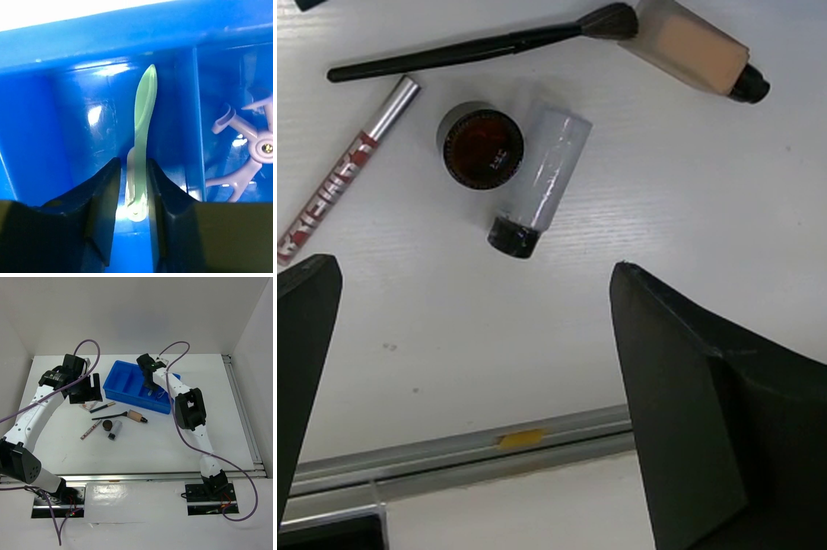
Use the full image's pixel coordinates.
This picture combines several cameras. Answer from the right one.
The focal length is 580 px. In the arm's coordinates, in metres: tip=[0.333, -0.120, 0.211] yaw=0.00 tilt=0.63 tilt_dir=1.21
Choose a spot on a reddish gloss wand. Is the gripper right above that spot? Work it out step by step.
Reddish gloss wand: at (341, 172)
Where the gripper would land: (399, 135)
Error right in the image ~ -0.034 m
Error up in the image ~ -0.018 m
Image right, in the arm's axes = (cos(yaw), sin(yaw)) = (cos(0.00), sin(0.00)) = (1.000, 0.000)
Image up, in the arm's axes = (-sin(yaw), cos(yaw)) = (0.000, 1.000)
Move = error right * image right + error up * image up = -0.034 * (1.000, 0.000) + (-0.018) * (0.000, 1.000) = (-0.034, -0.018) m
Goal = tip + move = (0.333, -0.120) + (-0.034, -0.018) = (0.299, -0.138) m
Length of the move = sqrt((-0.034)**2 + (-0.018)**2) = 0.038 m
Lined up (within 0.02 m)? 0.038 >= 0.02, so no
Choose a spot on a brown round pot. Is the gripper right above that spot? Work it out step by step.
Brown round pot: at (480, 143)
Where the gripper would land: (399, 135)
Error right in the image ~ 0.041 m
Error up in the image ~ 0.000 m
Image right, in the arm's axes = (cos(yaw), sin(yaw)) = (cos(0.00), sin(0.00)) = (1.000, 0.000)
Image up, in the arm's axes = (-sin(yaw), cos(yaw)) = (0.000, 1.000)
Move = error right * image right + error up * image up = 0.041 * (1.000, 0.000) + 0.000 * (0.000, 1.000) = (0.041, 0.000) m
Goal = tip + move = (0.333, -0.120) + (0.041, 0.000) = (0.374, -0.120) m
Length of the move = sqrt(0.041**2 + 0.000**2) = 0.041 m
Lined up (within 0.02 m)? 0.041 >= 0.02, so no
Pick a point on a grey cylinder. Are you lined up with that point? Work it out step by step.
Grey cylinder: at (538, 180)
Where the gripper would land: (399, 135)
Error right in the image ~ 0.076 m
Error up in the image ~ -0.023 m
Image right, in the arm's axes = (cos(yaw), sin(yaw)) = (cos(0.00), sin(0.00)) = (1.000, 0.000)
Image up, in the arm's axes = (-sin(yaw), cos(yaw)) = (0.000, 1.000)
Move = error right * image right + error up * image up = 0.076 * (1.000, 0.000) + (-0.023) * (0.000, 1.000) = (0.076, -0.023) m
Goal = tip + move = (0.333, -0.120) + (0.076, -0.023) = (0.409, -0.143) m
Length of the move = sqrt(0.076**2 + (-0.023)**2) = 0.079 m
Lined up (within 0.02 m)? 0.079 >= 0.02, so no
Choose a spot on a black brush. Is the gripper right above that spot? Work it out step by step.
Black brush: at (465, 53)
Where the gripper would land: (399, 135)
Error right in the image ~ 0.037 m
Error up in the image ~ 0.047 m
Image right, in the arm's axes = (cos(yaw), sin(yaw)) = (cos(0.00), sin(0.00)) = (1.000, 0.000)
Image up, in the arm's axes = (-sin(yaw), cos(yaw)) = (0.000, 1.000)
Move = error right * image right + error up * image up = 0.037 * (1.000, 0.000) + 0.047 * (0.000, 1.000) = (0.037, 0.047) m
Goal = tip + move = (0.333, -0.120) + (0.037, 0.047) = (0.370, -0.073) m
Length of the move = sqrt(0.037**2 + 0.047**2) = 0.060 m
Lined up (within 0.02 m)? 0.060 >= 0.02, so no
